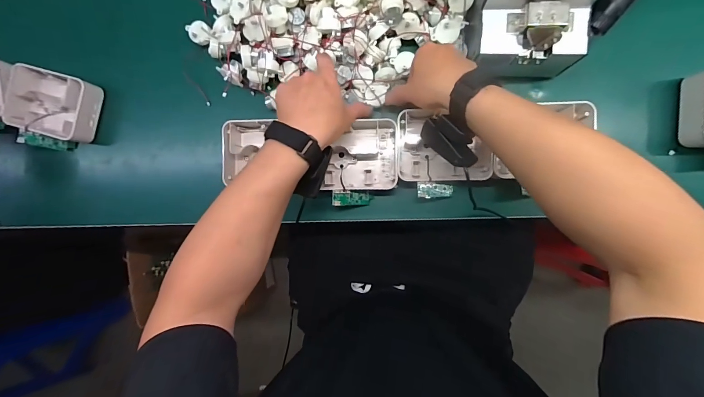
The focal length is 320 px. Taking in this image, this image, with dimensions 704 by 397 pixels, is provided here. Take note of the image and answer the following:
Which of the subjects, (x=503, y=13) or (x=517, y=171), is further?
(x=503, y=13)

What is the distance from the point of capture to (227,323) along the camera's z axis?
35.1cm

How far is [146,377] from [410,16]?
0.499 meters

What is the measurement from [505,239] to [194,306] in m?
0.486

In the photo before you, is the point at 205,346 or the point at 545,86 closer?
the point at 205,346

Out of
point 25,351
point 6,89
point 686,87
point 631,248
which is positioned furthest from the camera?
point 25,351

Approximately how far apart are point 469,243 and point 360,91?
32.6 centimetres

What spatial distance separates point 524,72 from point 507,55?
0.038 metres

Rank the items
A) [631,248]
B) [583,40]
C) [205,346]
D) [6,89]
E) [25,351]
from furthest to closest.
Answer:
[25,351]
[6,89]
[583,40]
[205,346]
[631,248]

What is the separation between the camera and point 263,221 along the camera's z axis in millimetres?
354

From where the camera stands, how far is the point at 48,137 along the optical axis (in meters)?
0.520

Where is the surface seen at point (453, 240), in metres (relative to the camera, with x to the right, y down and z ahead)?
(0.186, 0.076, 0.587)

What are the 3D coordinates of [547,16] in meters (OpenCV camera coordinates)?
(0.219, -0.204, 0.360)

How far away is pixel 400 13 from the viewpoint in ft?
1.407

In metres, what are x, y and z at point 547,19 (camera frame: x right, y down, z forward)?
(0.220, -0.202, 0.361)

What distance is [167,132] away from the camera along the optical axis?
0.529 m

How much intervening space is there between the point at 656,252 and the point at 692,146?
0.308 m

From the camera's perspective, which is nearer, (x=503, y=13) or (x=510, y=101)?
(x=510, y=101)

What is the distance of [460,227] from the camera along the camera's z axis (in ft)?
1.930

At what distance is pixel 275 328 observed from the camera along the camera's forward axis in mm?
1052

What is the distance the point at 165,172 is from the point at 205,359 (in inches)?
14.74

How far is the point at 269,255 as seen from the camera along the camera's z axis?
1.249 feet

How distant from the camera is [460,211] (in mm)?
481
